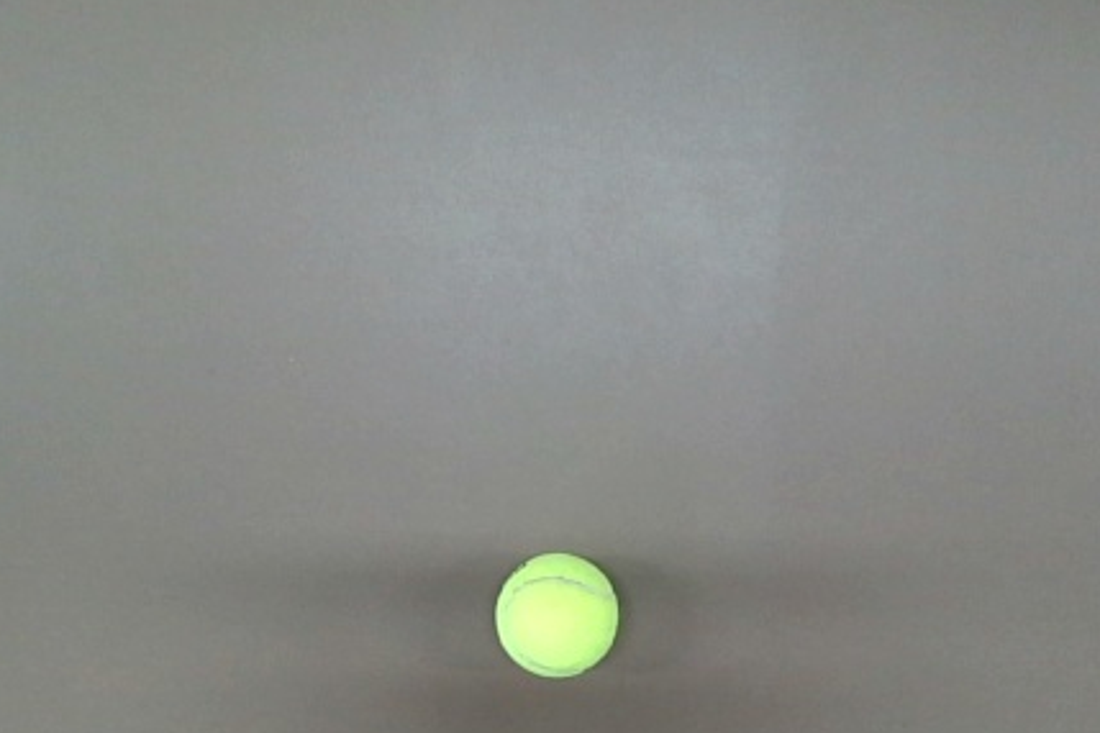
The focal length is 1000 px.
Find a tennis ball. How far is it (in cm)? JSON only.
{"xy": [560, 608], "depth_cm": 49.4}
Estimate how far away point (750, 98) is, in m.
0.52
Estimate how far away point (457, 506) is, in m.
0.56
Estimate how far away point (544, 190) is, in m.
0.53
